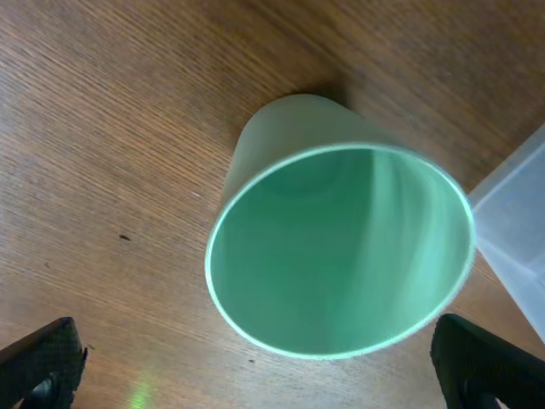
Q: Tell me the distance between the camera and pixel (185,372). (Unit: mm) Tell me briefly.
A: About 257 mm from the camera.
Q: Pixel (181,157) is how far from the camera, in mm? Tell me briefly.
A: Depth: 173 mm.
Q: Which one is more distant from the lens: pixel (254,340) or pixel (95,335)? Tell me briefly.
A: Pixel (95,335).
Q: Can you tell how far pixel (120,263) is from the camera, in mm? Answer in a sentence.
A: It's about 203 mm away.
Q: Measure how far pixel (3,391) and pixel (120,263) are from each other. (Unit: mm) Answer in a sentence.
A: That's roughly 141 mm.
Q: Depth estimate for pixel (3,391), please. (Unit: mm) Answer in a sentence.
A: It's about 66 mm away.
